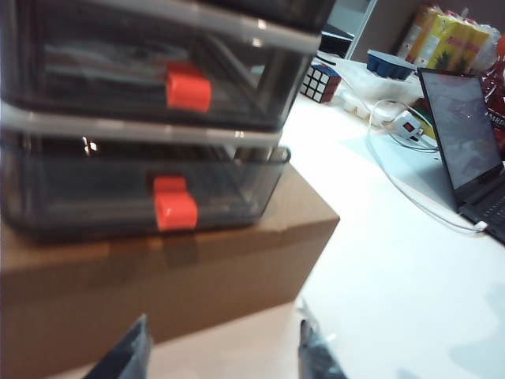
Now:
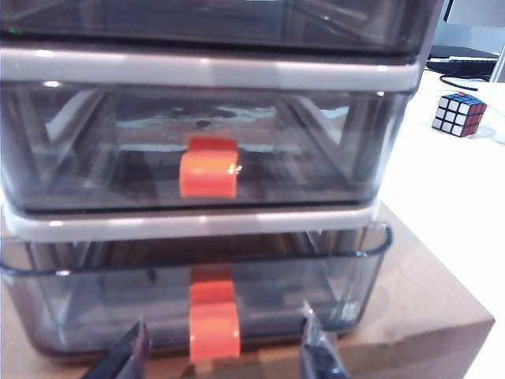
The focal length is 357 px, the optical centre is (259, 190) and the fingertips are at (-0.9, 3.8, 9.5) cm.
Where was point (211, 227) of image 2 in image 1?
[173, 135]
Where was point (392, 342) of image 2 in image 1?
[280, 230]
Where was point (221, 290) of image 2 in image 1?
[177, 182]
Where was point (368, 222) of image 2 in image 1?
[276, 144]
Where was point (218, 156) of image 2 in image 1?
[196, 78]
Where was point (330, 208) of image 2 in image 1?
[251, 131]
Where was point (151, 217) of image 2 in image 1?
[129, 121]
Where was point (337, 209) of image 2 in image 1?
[256, 132]
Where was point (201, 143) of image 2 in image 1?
[176, 67]
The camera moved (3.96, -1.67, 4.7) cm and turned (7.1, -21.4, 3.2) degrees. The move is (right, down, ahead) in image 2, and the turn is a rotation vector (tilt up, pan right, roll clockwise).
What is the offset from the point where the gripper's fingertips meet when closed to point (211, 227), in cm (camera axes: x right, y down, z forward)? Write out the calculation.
Match in image 1: (173, 135)
Lens distortion: small
With the camera's turn undone = (173, 135) rotated by (-7.1, 21.4, -3.2) degrees = (307, 182)
Parallax in x = 307 - 211 = 96 px
Pixels from centre = 307 - 259 = 48 px
Depth = (focal length * move right - pixels from centre * move ahead) / parallax = (357 * 3.96 - 48 * 4.7) / 96 = (1413.72 - 225.6) / 96 = 1188.12 / 96 = 12.4 cm
Right of the camera = (x - centre x) * depth / focal length = (211 - 259) * 12.4 / 357 = -1.7 cm
Down from the camera = (y - centre y) * depth / focal length = (227 - 190) * 12.4 / 357 = 1.3 cm
From the fingertips = (right, down, depth) - fingertips = (-1.7, 1.3, 12.4) - (-0.9, 3.8, 9.5) = (-0.8, -2.5, 2.9) cm
If I closed now, would that point be between the fingertips? no
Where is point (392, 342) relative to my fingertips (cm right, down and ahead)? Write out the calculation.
Match in image 1: (280, 230)
Lens distortion: small
With the camera's turn undone = (280, 230) rotated by (-7.1, 21.4, -3.2) degrees = (430, 277)
Parallax in y = 277 - 342 = -65 px
Pixels from centre = 277 - 190 = 87 px
Depth = (focal length * move down - pixels from centre * move ahead) / parallax = (357 * (-1.67) - 87 * 4.7) / (-65) = (-596.19 - 408.9) / (-65) = -1005.09 / (-65) = 15.5 cm
Right of the camera = (x - centre x) * depth / focal length = (392 - 259) * 15.5 / 357 = 5.8 cm
Down from the camera = (y - centre y) * depth / focal length = (342 - 190) * 15.5 / 357 = 6.6 cm
From the fingertips = (right, down, depth) - fingertips = (5.8, 6.6, 15.5) - (-0.9, 3.8, 9.5) = (6.7, 2.8, 6.0) cm
If I closed now, would that point be between the fingertips? no
